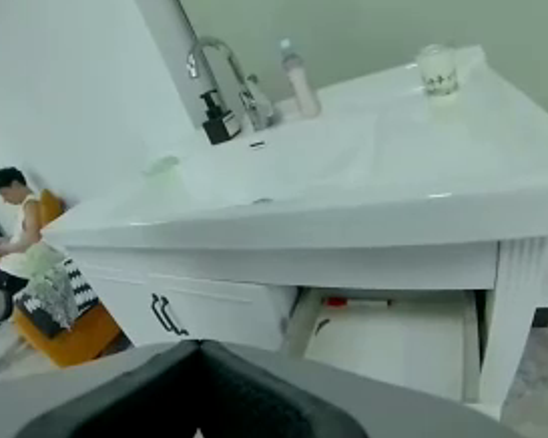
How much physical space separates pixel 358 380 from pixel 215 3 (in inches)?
40.56

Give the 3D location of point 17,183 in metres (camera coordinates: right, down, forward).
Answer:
(-1.483, -0.184, 1.363)

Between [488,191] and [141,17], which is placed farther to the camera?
[141,17]

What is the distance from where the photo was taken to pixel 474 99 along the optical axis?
40.5 cm

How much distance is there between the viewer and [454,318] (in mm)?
416

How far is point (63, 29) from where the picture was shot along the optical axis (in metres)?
0.809

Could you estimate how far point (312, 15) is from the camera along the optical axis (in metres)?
0.754

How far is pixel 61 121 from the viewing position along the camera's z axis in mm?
1090

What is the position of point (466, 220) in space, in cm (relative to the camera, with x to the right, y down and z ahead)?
(15.3, 0.3, 23.1)

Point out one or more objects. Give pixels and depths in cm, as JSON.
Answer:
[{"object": "open drawer", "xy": [412, 352], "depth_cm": 41.1}]

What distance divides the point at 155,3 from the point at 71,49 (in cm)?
40.1

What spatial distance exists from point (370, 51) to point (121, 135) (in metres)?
0.889

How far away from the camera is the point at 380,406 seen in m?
0.075

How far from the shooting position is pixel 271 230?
31.8cm

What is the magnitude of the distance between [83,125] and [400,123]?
117.4 centimetres

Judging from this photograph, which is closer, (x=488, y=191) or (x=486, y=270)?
(x=488, y=191)

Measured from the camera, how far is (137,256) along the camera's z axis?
539 mm

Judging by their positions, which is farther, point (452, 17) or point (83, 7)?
point (83, 7)
